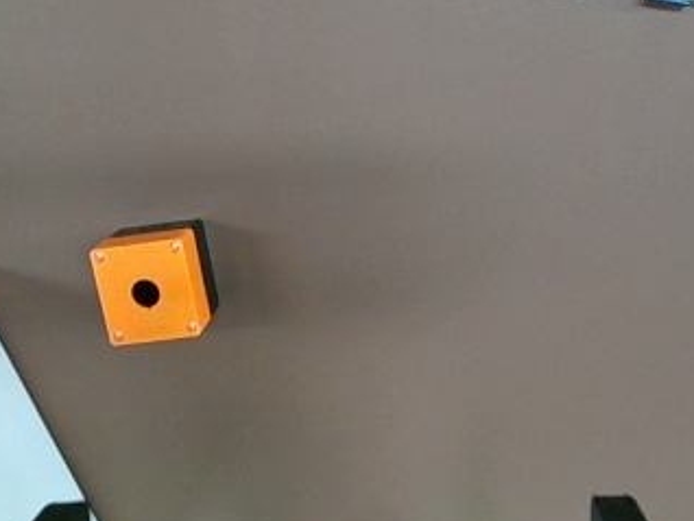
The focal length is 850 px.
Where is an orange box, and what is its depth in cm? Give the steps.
Pixel: (153, 269)
Edges: (99, 294), (212, 272)
Size in the image = √((212 - 99)² + (294 - 272)²) = 115 px
Physical size ≈ 8.6 cm
Distance = focal length · physical size / size in the image = 850 · 8.6 / 115 = 63.6 cm
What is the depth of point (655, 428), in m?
0.720
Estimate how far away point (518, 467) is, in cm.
73.2
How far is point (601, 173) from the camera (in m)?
0.669
